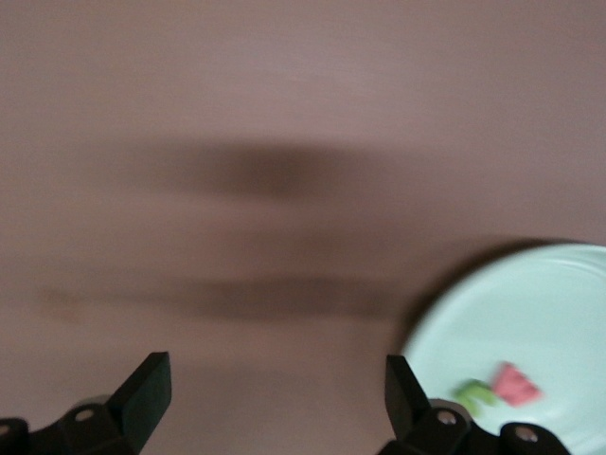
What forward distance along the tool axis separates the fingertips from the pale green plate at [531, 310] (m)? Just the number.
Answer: 0.084
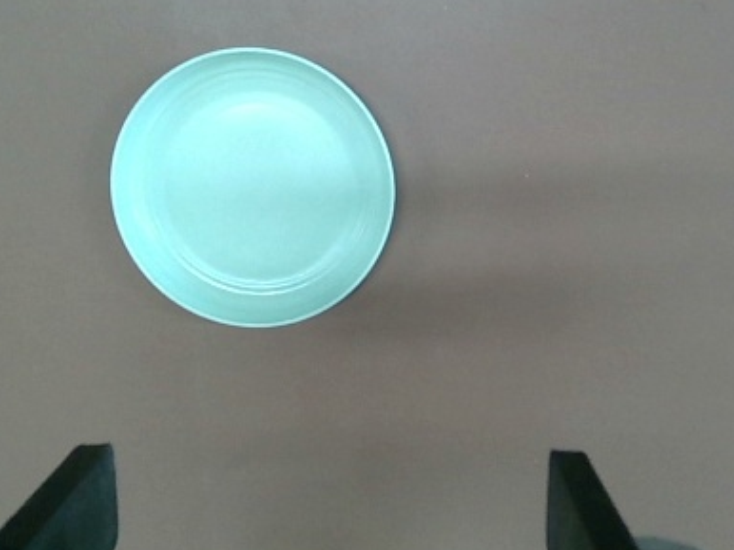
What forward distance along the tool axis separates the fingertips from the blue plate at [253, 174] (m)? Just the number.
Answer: 0.376
